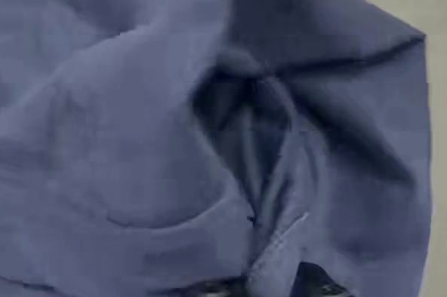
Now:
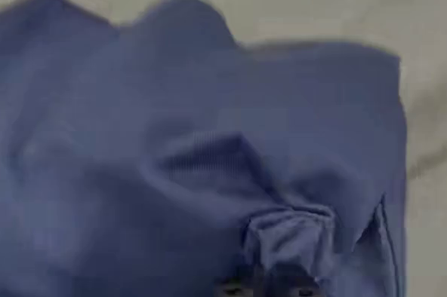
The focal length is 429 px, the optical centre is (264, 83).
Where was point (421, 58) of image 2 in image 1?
out of view
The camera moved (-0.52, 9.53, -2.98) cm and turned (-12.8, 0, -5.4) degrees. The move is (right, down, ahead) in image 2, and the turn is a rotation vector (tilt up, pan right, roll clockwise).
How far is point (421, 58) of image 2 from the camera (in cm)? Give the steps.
Match in image 1: out of view, so can't triangulate
Estimated depth ≈ 18.7 cm
